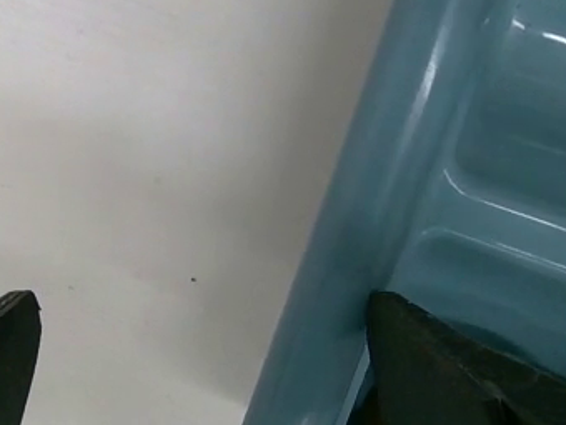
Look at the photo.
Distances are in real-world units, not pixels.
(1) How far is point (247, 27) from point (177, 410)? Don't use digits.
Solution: fifteen centimetres
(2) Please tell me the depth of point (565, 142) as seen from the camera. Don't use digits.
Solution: twenty-two centimetres
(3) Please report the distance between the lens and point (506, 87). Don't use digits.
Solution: twenty-two centimetres
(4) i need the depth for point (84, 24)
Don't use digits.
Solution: twenty-five centimetres
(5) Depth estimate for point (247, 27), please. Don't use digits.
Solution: twenty-four centimetres
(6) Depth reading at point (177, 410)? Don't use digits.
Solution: twenty-six centimetres
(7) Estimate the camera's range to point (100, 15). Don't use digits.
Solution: twenty-five centimetres
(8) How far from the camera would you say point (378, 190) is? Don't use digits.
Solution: sixteen centimetres
